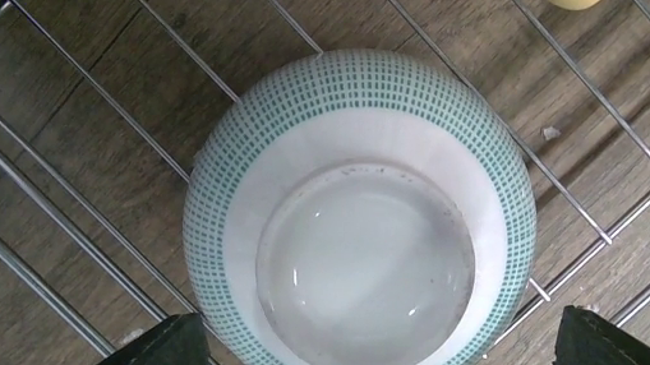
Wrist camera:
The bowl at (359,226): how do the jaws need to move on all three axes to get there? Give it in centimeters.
Left 0 centimeters, up 1 centimeter and forward 2 centimeters.

